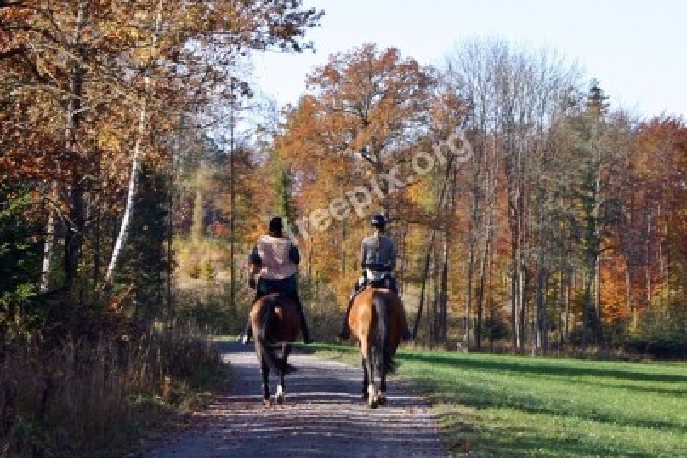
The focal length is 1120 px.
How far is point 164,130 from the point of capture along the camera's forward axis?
22.0 m

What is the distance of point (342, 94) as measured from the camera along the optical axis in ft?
203

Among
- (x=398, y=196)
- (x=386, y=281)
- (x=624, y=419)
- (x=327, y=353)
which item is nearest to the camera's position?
(x=386, y=281)

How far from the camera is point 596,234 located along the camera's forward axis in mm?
73164

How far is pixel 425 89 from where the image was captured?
2508 inches

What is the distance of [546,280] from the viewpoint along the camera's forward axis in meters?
75.0

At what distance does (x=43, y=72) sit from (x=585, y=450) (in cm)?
974

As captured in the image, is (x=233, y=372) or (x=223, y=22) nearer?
(x=223, y=22)

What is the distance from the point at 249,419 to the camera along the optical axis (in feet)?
56.6

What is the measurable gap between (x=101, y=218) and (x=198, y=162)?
27.8 meters

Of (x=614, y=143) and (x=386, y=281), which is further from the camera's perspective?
(x=614, y=143)

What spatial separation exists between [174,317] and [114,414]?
47.8ft

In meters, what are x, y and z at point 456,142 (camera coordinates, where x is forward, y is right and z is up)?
(65.80, 6.70, 5.13)

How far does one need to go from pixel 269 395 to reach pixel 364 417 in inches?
104

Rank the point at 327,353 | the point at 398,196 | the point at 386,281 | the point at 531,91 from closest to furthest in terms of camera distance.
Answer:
the point at 386,281 < the point at 327,353 < the point at 398,196 < the point at 531,91

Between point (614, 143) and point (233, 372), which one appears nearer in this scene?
point (233, 372)

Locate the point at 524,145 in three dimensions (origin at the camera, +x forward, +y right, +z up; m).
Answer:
(71.73, 11.73, 5.39)

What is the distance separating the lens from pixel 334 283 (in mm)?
66726

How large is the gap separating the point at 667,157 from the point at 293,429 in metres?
65.9

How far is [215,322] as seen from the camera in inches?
2013

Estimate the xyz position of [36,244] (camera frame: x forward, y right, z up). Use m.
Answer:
(19.62, -5.26, -0.27)

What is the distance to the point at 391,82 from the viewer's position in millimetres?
62491

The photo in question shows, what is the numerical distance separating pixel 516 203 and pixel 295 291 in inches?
2137
